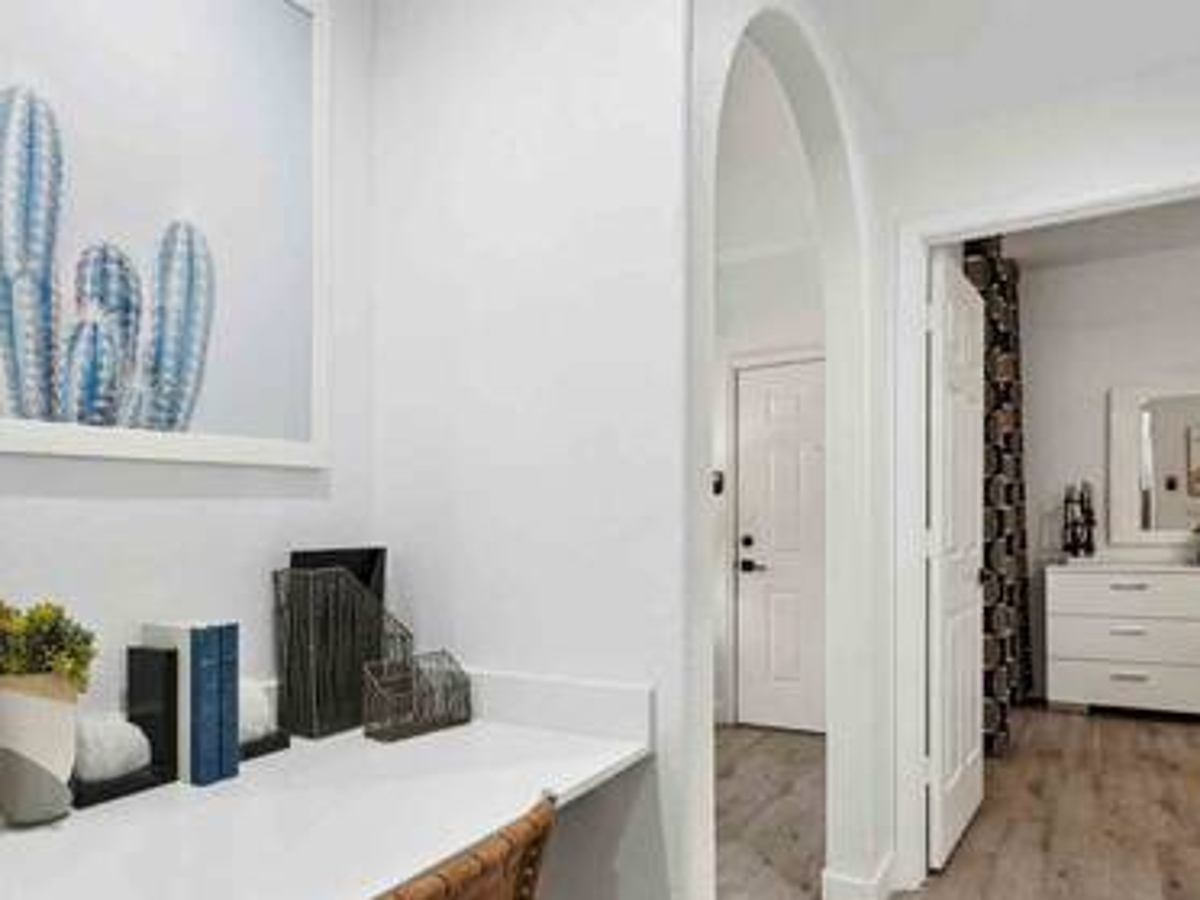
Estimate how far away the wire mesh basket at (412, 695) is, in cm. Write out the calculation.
Endpoints: (364, 695), (472, 695)
Real size: about 19.9 cm
Size in pixels = 472 - 364 = 108 px
Focal length: about 910 px
Distance = focal length * real size / size in pixels = 910 * 19.9 / 108 = 167.7 cm
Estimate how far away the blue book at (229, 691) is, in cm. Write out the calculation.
Endpoints: (228, 623), (230, 777)
Real size: about 23.7 cm
Size in pixels = sqrt((230 - 228)^2 + (777 - 623)^2) = 154 px
Distance = focal length * real size / size in pixels = 910 * 23.7 / 154 = 140.0 cm
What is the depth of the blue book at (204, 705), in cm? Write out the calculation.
Endpoints: (206, 627), (206, 784)
Real size: about 23.7 cm
Size in pixels = 784 - 627 = 157 px
Distance = focal length * real size / size in pixels = 910 * 23.7 / 157 = 137.4 cm
